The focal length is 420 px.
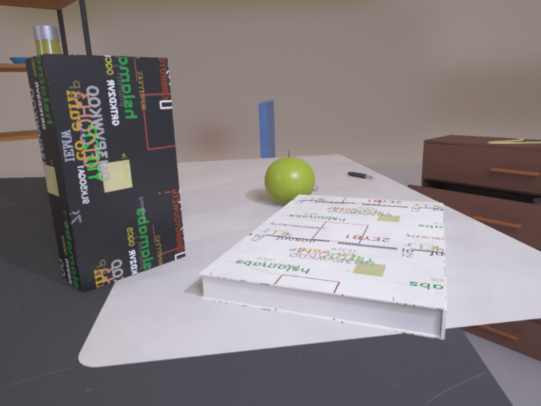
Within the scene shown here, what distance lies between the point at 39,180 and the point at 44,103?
1.738 ft

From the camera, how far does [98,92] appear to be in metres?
0.299

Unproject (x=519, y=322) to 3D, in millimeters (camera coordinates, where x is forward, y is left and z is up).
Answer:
(1419, -840, -402)

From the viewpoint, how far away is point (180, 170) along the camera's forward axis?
0.794 metres

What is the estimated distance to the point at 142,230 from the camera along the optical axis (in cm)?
34.1

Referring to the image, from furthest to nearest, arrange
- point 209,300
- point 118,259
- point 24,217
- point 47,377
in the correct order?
point 24,217
point 118,259
point 209,300
point 47,377

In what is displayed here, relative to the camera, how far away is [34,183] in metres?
0.728

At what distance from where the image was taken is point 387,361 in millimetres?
225

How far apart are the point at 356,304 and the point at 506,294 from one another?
4.55 inches

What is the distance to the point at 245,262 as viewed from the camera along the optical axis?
311 mm

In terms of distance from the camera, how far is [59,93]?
0.281m

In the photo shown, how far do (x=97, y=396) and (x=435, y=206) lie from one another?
355 millimetres

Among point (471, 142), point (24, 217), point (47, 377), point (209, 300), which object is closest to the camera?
point (47, 377)

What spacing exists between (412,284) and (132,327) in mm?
179

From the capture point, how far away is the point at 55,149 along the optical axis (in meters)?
0.292

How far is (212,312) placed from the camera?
0.918 feet

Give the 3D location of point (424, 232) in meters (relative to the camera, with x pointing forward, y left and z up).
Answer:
(0.361, -0.132, -0.025)

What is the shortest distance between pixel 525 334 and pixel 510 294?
53.94 inches

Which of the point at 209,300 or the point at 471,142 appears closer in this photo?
the point at 209,300

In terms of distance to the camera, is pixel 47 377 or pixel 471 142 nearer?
pixel 47 377

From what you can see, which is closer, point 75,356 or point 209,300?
point 75,356

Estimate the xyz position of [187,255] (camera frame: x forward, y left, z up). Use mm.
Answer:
(380, 75, -47)

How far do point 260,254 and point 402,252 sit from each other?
108 millimetres
